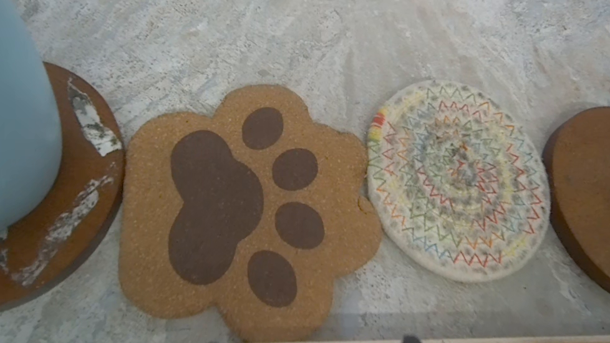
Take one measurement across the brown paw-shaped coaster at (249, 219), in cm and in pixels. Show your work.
Actual span ≈ 11.9 cm
Edge pixels: (124, 202), (379, 223)
Span in the image = sqrt((379 - 124)^2 + (223 - 202)^2) = 256 px
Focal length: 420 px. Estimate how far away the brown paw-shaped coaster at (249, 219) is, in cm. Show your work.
Depth = focal length * actual span / span in the image = 420 * 11.9 / 256 = 19.5 cm
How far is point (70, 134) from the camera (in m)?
0.19
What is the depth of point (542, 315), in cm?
20.8
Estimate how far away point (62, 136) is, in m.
0.19
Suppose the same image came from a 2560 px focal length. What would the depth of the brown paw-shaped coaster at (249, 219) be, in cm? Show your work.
Depth = focal length * actual span / span in the image = 2560 * 11.9 / 256 = 119.0 cm
